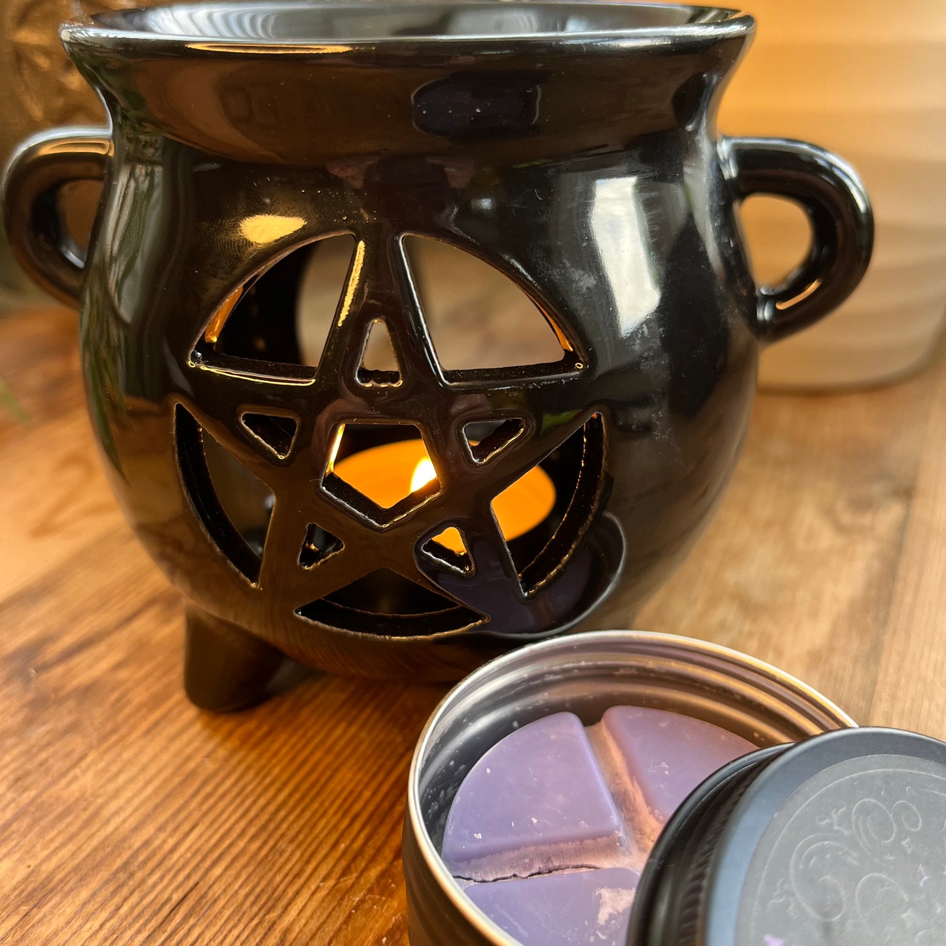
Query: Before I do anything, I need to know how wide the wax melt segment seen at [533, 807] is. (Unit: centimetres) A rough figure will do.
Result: 2 cm
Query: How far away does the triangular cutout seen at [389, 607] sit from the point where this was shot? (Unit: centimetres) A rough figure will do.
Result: 21 cm
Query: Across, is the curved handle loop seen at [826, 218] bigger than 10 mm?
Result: Yes
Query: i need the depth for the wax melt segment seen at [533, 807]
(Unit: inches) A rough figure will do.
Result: 7 in
